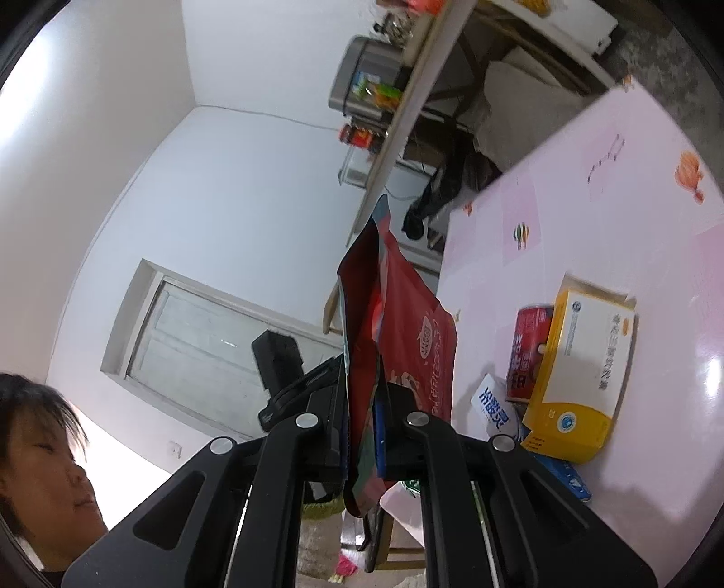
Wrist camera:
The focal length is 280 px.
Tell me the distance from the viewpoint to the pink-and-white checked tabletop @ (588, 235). Around 22.4 centimeters
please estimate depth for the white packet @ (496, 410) Around 25.4 centimeters
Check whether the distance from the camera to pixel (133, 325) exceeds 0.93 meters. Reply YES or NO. YES
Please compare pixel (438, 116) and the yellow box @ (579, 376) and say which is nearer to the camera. The yellow box @ (579, 376)
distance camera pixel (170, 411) Around 136.2 centimeters
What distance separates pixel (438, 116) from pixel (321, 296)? Around 145.0 centimeters
